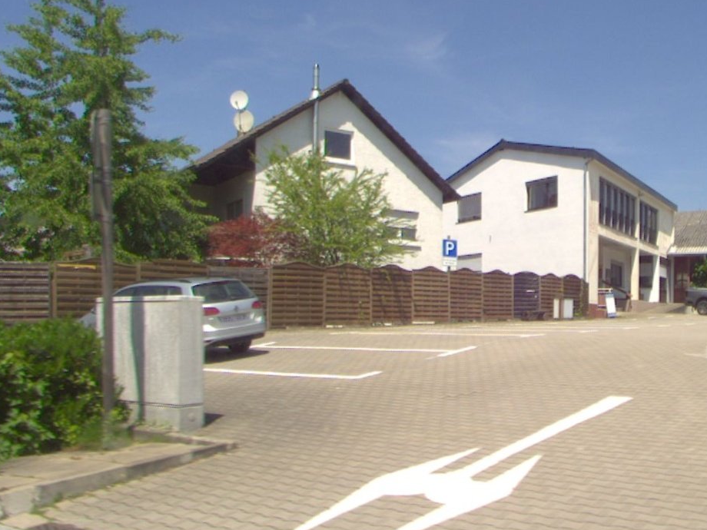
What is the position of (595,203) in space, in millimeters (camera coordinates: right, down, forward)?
(11145, -2826, 33775)

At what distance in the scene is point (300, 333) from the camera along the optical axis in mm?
18403

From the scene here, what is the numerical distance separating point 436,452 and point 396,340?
28.2 feet

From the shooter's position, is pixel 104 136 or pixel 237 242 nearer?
pixel 104 136

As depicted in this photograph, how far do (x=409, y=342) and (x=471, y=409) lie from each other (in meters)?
6.34

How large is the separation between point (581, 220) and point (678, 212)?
23741 millimetres

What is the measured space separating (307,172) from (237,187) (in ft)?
21.8

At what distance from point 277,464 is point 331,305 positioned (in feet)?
52.1

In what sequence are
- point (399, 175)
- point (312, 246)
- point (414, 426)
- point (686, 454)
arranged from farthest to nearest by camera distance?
1. point (399, 175)
2. point (312, 246)
3. point (414, 426)
4. point (686, 454)

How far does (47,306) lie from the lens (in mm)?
17633

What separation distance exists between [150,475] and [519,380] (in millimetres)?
4890

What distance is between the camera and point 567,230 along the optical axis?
1345 inches

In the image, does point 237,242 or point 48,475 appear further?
point 237,242

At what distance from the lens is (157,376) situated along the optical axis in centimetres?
849

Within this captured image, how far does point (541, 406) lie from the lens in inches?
316

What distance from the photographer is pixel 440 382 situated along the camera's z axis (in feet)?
32.7

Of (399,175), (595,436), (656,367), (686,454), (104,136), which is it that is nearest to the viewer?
(686,454)

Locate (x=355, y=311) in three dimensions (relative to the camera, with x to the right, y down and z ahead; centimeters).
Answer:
(12, 135, 2311)

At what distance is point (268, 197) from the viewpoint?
28479mm

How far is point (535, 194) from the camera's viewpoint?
1478 inches

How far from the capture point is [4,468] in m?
7.17

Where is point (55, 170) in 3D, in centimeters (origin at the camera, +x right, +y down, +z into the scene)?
(-822, -251, 2373)
